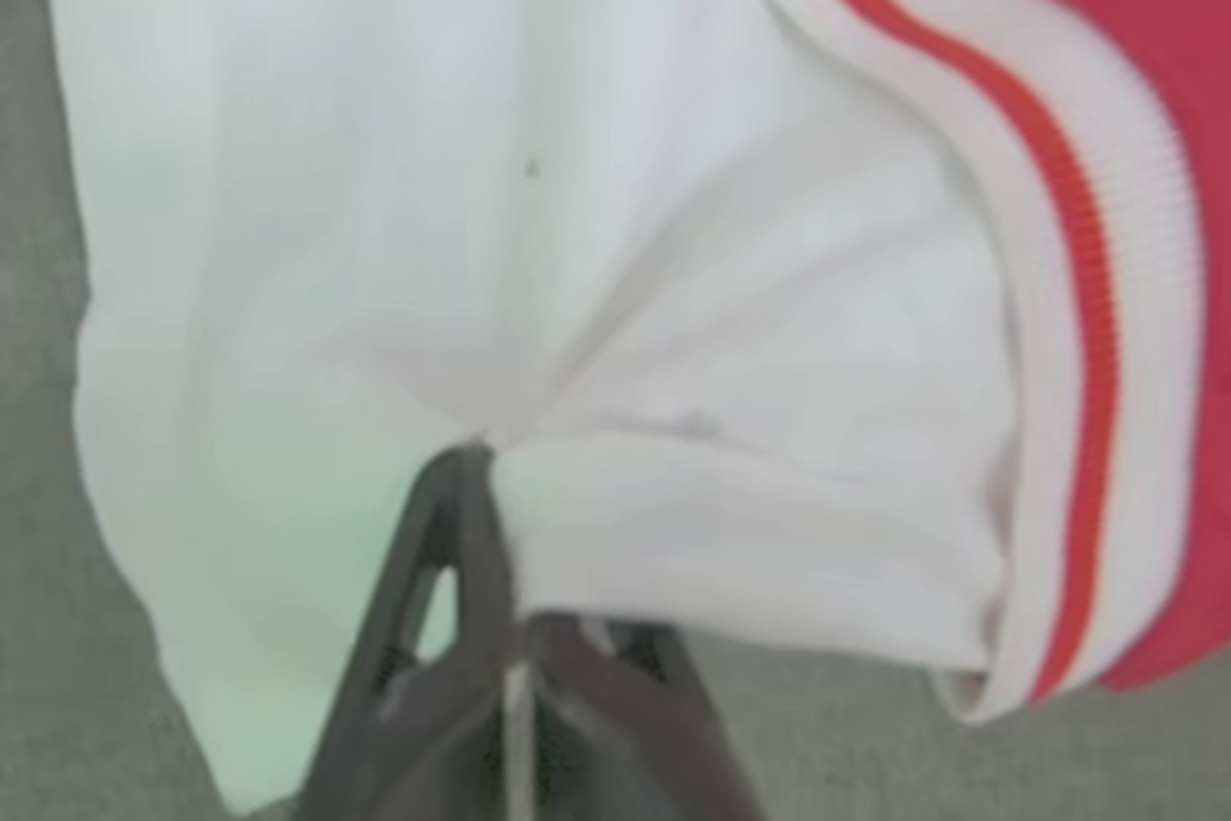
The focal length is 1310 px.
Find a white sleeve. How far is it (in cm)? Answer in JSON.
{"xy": [472, 243], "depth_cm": 15.5}
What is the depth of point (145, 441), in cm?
16.3
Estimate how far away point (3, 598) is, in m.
0.167
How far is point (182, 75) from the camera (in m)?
0.165
